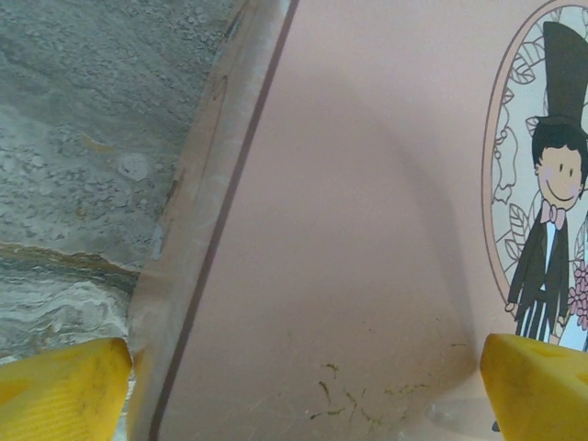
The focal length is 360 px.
[INFO] depth at the surface at 34,350 (metres): 0.117
[INFO] point-to-point distance the surface at 34,350–the surface at 524,106 (metres): 0.168
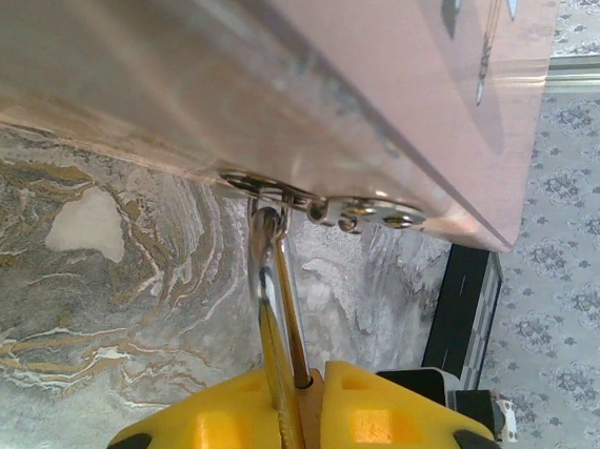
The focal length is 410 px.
[INFO] depth at the surface at 562,392 (metres): 0.549
[INFO] point-to-point distance the surface at 41,416–the surface at 170,429 (metres): 0.060
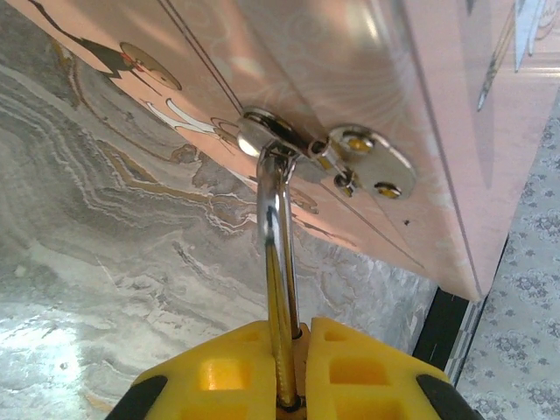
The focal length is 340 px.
[INFO] depth at the surface at 327,346 (metres): 0.074
[INFO] point-to-point distance the surface at 78,199–the surface at 149,164 (metres): 0.023
